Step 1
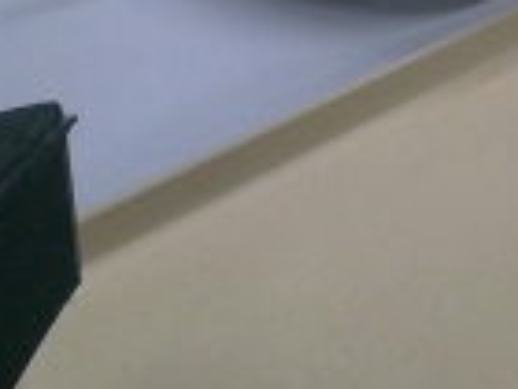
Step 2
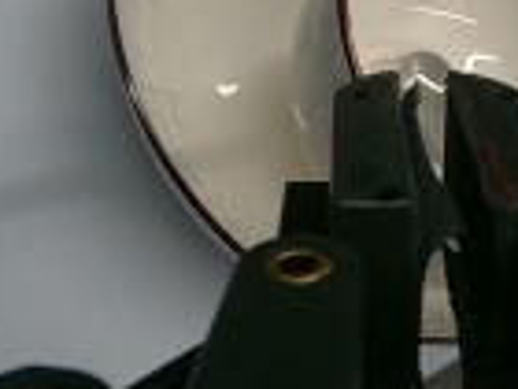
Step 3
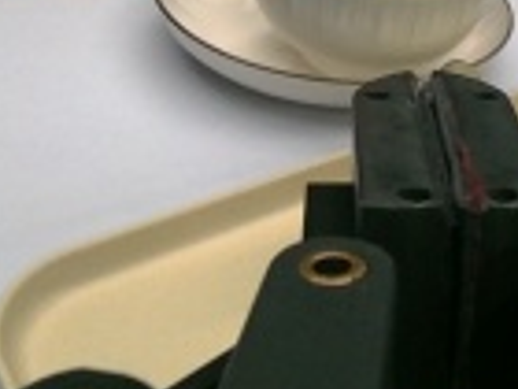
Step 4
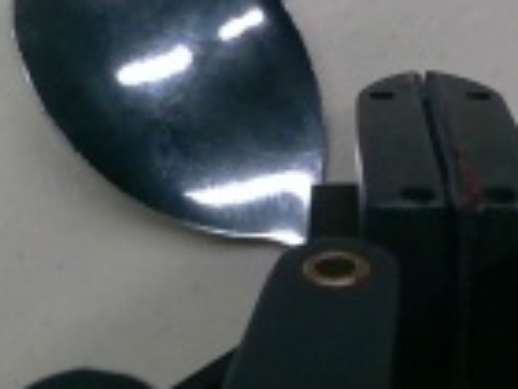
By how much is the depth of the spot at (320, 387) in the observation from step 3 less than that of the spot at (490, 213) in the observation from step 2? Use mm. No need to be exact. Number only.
21
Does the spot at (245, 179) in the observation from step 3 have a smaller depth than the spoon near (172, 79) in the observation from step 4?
no
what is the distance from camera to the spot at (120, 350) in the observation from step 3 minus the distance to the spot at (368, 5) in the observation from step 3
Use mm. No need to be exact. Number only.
-56
